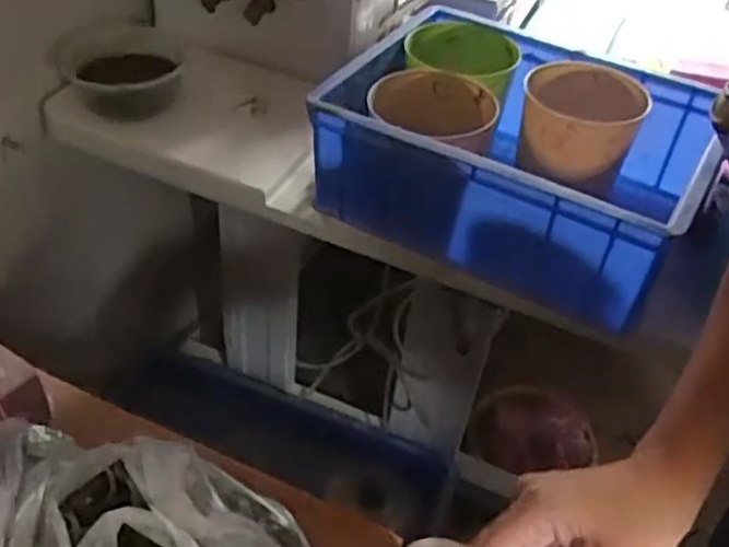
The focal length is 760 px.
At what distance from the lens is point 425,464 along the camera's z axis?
3.901ft

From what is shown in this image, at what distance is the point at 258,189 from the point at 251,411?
544 millimetres

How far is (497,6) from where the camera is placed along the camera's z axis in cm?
83.9

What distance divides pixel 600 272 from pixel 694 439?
0.770 ft

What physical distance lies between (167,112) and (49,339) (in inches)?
19.24

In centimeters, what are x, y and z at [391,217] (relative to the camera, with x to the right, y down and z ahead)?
(2.5, -5.2, 69.5)

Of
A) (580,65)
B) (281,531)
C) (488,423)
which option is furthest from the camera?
(488,423)

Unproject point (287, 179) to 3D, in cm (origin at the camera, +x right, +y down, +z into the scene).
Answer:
(-8.0, -9.7, 78.8)

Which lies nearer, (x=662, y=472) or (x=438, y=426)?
(x=662, y=472)

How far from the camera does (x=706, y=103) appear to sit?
707 millimetres

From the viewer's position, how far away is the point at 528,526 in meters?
0.38

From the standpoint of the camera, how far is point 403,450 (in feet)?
3.97

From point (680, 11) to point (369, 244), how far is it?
2.476 feet

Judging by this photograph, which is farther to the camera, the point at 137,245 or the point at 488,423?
the point at 488,423

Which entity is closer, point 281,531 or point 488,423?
point 281,531

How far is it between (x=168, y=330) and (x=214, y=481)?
794 mm

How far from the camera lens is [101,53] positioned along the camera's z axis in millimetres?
905

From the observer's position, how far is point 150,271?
1186 mm

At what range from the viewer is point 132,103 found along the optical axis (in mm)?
801

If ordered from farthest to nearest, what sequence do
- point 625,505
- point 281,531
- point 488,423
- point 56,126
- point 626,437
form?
1. point 626,437
2. point 488,423
3. point 56,126
4. point 281,531
5. point 625,505

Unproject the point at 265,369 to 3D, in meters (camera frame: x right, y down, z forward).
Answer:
(-0.170, 0.164, 1.295)

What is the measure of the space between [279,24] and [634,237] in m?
0.53

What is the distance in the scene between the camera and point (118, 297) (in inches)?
46.13
